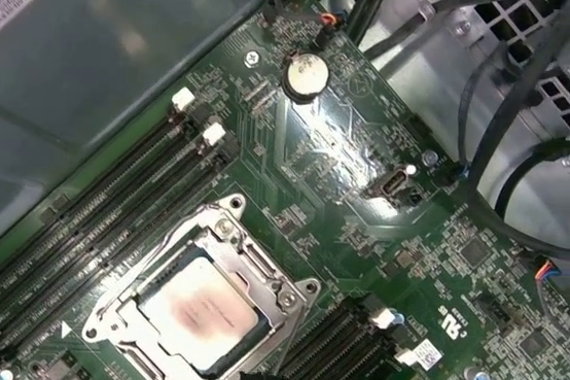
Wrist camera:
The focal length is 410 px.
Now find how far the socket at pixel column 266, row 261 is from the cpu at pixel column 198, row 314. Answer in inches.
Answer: It's about 1.6 inches.
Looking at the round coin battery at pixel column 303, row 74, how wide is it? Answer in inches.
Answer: 0.9 inches
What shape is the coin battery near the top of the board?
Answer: It is round, like a flat disc.
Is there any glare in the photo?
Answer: Yes, bright light reflects off part of the circuit board to the right of the center.
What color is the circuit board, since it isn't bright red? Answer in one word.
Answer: Green
